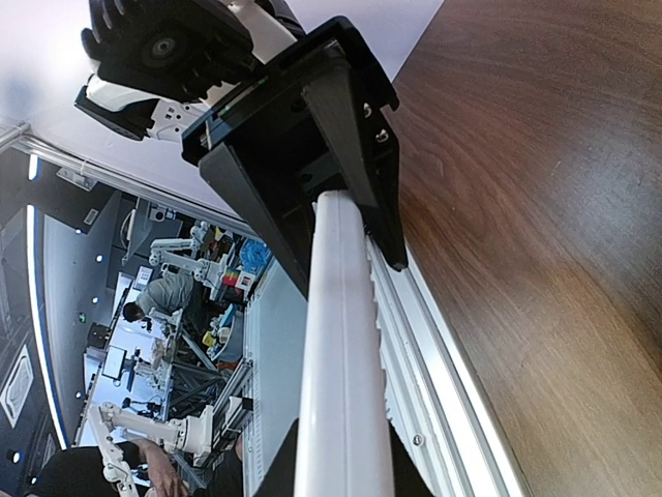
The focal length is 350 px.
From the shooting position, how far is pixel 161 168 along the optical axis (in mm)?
692

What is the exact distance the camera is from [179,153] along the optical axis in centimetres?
68.1

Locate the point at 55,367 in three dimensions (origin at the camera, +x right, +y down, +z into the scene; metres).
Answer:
(-3.943, 1.697, 3.633)

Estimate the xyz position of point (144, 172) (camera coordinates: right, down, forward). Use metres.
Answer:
(-0.425, -0.164, 0.690)

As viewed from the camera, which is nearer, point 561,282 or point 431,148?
point 561,282

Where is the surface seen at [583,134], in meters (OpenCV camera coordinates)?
(0.202, -0.091, 0.227)

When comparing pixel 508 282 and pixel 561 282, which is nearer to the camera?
pixel 561 282

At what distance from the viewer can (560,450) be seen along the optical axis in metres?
0.17

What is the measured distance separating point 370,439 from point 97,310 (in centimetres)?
537.4

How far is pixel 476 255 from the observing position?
30.4 cm

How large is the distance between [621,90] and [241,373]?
33.20 inches

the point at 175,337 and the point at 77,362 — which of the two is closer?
the point at 175,337

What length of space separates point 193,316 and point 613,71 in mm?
3692

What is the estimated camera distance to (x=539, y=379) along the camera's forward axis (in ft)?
0.67

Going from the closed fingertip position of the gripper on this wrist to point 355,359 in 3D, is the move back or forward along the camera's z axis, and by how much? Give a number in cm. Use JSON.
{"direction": "back", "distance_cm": 2.6}

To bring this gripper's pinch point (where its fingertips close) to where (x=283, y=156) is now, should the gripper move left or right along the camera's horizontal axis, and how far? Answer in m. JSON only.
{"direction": "left", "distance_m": 0.027}

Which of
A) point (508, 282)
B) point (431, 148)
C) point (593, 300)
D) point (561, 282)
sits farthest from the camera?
point (431, 148)

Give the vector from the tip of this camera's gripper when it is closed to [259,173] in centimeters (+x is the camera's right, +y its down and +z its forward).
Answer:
(-3.5, -8.6, 5.7)

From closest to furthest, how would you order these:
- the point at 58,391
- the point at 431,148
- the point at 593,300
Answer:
1. the point at 593,300
2. the point at 431,148
3. the point at 58,391

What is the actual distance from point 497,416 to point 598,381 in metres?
0.08

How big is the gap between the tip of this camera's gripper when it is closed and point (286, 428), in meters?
0.49

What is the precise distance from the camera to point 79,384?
3.93 meters

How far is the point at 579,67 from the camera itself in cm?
23.9

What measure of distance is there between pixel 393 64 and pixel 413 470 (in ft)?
2.26

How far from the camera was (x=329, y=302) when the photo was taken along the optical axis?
0.266 feet

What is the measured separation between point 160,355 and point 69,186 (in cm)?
285.7

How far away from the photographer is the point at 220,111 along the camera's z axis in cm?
14.7
